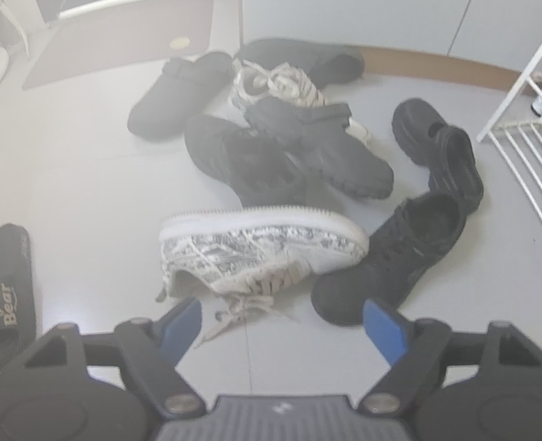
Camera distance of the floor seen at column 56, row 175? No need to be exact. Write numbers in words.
Twenty-four inches
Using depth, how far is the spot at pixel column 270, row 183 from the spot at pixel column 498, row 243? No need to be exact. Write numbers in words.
Eighteen inches
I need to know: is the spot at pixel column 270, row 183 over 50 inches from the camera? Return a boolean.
False
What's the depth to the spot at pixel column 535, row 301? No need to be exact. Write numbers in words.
Nineteen inches
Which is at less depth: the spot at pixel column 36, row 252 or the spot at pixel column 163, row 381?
The spot at pixel column 163, row 381
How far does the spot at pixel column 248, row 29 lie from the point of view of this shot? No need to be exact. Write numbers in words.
Twenty-four inches
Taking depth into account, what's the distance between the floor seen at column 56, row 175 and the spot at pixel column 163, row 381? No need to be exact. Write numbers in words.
Twenty-eight inches
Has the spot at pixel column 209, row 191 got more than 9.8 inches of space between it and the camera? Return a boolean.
True
